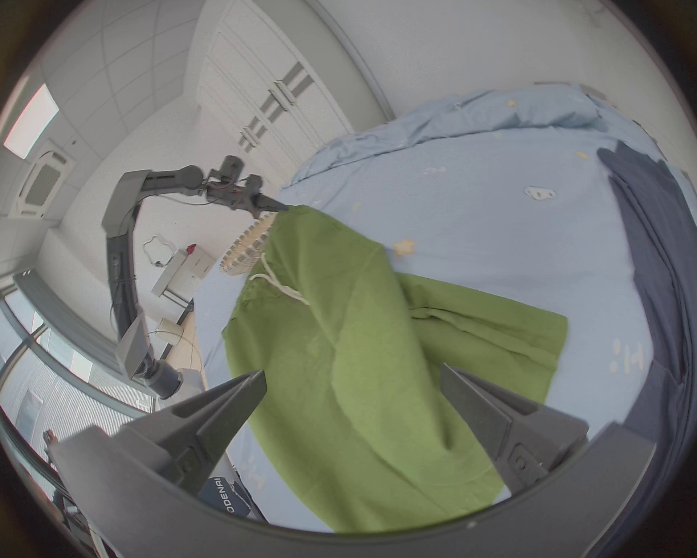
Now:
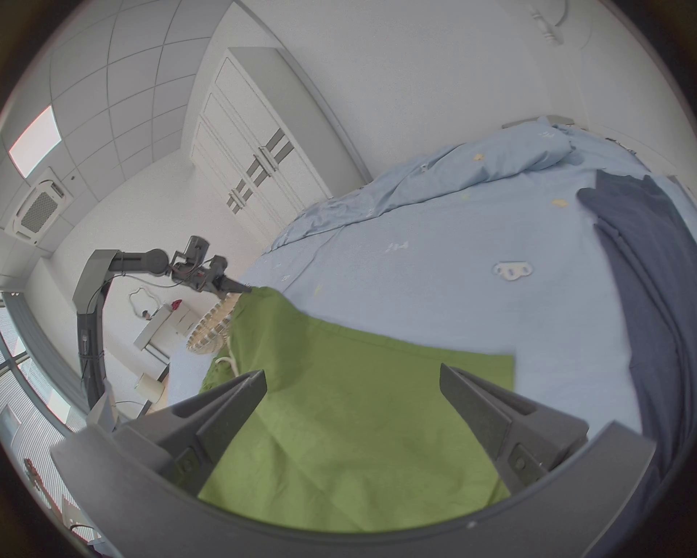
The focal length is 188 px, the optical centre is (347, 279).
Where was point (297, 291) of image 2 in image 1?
[334, 209]
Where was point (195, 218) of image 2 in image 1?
[204, 161]
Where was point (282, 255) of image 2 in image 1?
[306, 187]
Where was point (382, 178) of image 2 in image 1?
[411, 113]
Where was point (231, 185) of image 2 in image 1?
[242, 123]
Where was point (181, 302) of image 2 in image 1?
[196, 246]
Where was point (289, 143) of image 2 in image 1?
[308, 76]
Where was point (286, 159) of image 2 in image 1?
[305, 92]
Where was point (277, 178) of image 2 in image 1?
[294, 113]
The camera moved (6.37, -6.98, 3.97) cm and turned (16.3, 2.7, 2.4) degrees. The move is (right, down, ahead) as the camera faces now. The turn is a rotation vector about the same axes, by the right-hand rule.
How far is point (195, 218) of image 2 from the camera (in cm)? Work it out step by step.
In image 1: (204, 161)
Lens distortion: too large to triangulate
Estimated depth ≈ 212.7 cm
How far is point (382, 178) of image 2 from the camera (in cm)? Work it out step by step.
In image 1: (411, 113)
Lens distortion: too large to triangulate
Estimated depth ≈ 72.2 cm
